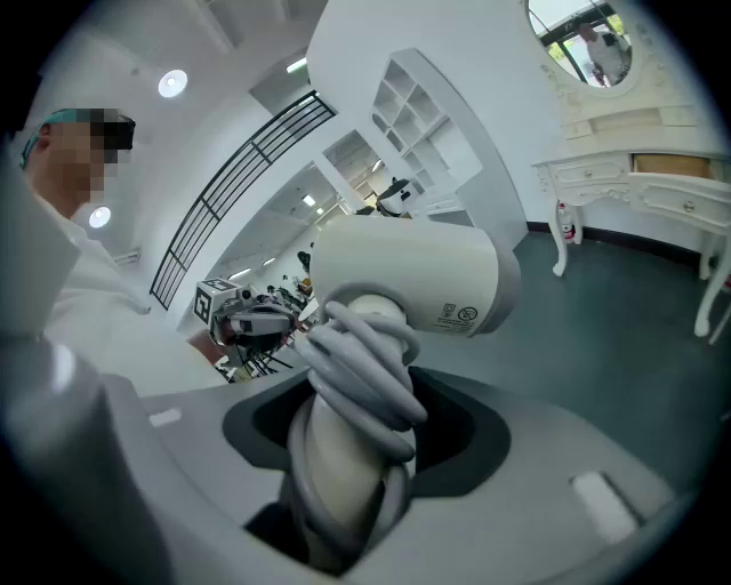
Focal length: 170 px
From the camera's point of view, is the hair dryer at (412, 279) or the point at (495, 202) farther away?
The point at (495, 202), by depth.

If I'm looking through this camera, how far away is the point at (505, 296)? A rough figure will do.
About 10cm.

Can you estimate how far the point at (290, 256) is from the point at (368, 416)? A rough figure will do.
Best guess: 462cm.

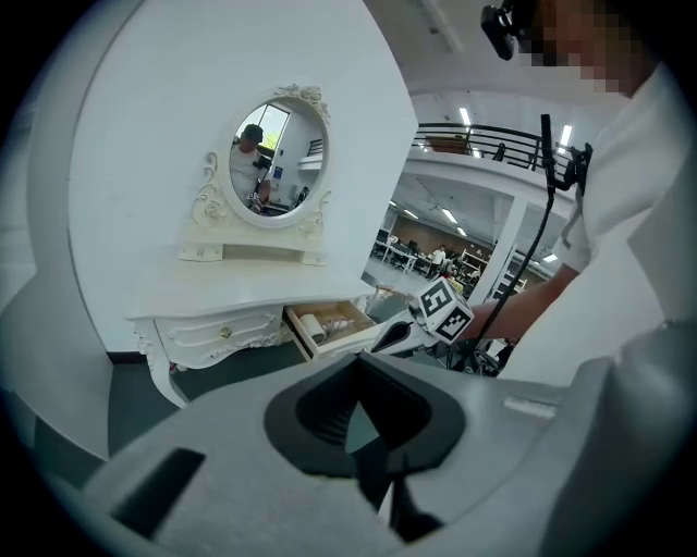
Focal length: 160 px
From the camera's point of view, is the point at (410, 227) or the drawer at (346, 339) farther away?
The point at (410, 227), by depth.

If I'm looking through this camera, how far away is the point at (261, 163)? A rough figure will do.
About 62cm.

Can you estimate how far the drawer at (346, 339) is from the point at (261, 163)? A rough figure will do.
Best guess: 85cm.

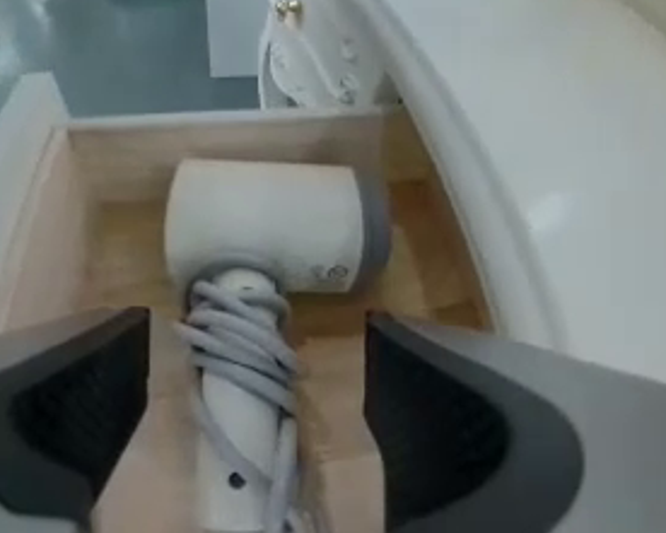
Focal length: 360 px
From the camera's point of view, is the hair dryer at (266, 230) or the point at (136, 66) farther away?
The point at (136, 66), by depth.

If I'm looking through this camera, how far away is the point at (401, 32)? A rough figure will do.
About 17cm.

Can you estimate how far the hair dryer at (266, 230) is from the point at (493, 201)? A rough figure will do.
Best guess: 10cm.

